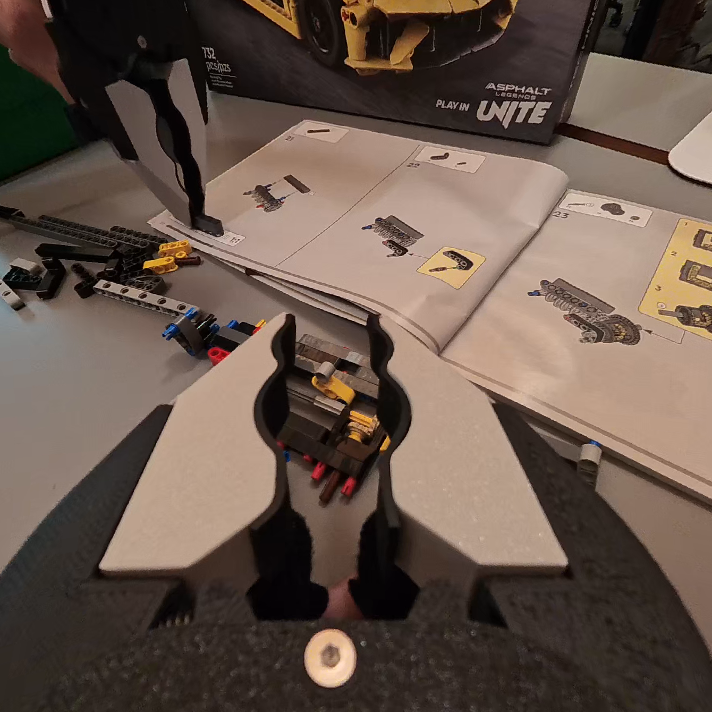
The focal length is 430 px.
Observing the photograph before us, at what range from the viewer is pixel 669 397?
0.21 m

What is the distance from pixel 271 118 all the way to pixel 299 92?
0.04 metres

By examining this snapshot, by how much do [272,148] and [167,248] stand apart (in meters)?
0.16

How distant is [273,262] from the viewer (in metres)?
0.28

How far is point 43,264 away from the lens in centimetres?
29.4

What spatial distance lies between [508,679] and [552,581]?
0.02m

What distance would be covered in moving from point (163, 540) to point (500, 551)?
0.05 m

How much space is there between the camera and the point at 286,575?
0.562 ft

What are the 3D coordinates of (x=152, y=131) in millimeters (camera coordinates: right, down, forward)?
(-130, -142, 268)

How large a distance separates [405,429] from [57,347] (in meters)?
0.26

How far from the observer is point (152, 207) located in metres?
0.35

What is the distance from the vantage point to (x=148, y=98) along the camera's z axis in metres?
0.26

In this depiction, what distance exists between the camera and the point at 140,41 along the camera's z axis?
24.4cm

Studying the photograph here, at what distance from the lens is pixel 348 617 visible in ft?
0.53

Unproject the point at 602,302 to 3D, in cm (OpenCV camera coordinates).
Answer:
(13.7, -3.0, 24.7)

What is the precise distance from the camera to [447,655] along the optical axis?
0.05 meters

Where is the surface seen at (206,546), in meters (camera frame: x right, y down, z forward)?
(-0.023, 0.029, 0.064)
